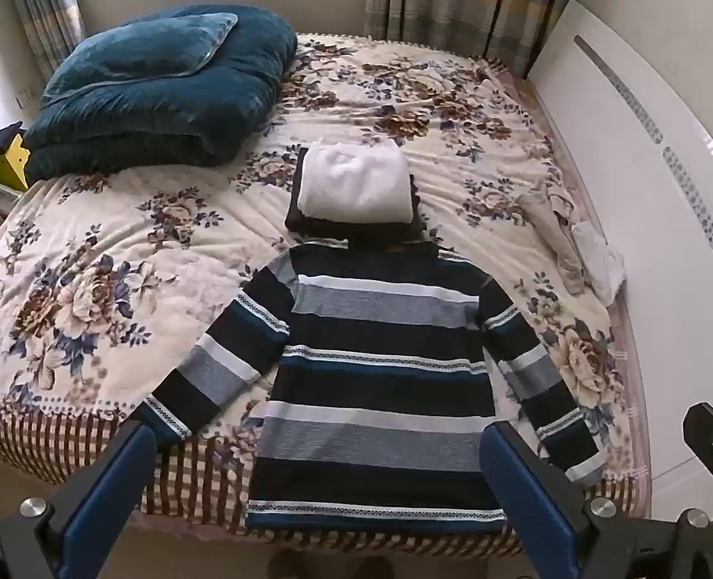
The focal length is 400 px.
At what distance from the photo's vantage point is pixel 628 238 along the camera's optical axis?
0.91m

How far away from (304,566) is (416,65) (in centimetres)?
169.8

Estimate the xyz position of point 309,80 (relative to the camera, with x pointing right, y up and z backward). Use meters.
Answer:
(-0.143, 0.706, -1.182)

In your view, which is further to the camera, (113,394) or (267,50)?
(267,50)

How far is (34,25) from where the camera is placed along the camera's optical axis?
1.17 meters

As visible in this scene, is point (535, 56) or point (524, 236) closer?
point (524, 236)

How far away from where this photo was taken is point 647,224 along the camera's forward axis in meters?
0.83

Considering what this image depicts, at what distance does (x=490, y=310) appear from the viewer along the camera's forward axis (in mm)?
793

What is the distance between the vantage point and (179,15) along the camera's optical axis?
105.6 cm

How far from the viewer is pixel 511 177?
1039mm

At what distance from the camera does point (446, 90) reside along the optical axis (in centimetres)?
122.1

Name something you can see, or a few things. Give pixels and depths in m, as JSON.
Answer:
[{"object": "striped sweater", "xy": [377, 374], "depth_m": 0.707}]

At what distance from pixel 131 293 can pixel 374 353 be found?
0.53 m

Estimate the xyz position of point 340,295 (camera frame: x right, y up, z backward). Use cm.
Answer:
(-3.2, -1.3, -79.3)

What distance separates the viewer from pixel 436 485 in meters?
0.61

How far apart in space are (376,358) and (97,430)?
0.56 metres

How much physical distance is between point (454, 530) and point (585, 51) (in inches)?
61.52
